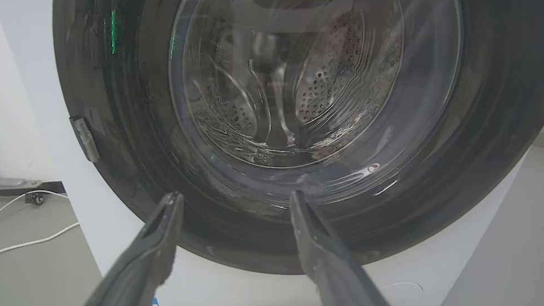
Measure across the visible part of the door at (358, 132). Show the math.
True size ≈ 48.6 cm
Endpoints: (74, 132), (539, 132)
Size in the image = 539 - 74 = 465 px
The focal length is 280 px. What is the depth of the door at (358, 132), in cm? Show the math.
Depth = focal length × true size / size in the image = 280 × 48.6 / 465 = 29.3 cm
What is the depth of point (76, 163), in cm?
32.3
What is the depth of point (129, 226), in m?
0.378
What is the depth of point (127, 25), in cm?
24.3
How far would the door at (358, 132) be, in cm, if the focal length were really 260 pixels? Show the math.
Depth = focal length × true size / size in the image = 260 × 48.6 / 465 = 27.2 cm
